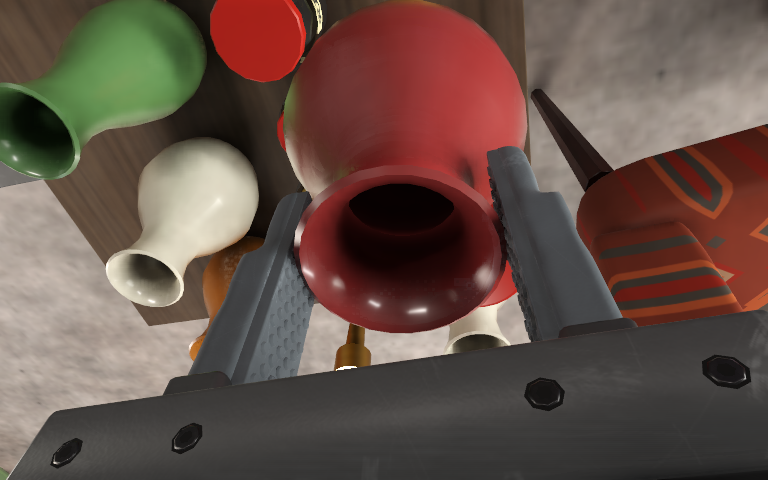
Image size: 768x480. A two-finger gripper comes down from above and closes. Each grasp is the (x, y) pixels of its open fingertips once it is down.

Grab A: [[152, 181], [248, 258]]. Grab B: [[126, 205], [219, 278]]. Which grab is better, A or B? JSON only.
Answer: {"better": "B", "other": "misses"}

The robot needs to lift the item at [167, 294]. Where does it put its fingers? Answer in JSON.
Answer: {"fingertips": [[120, 218], [212, 270]]}

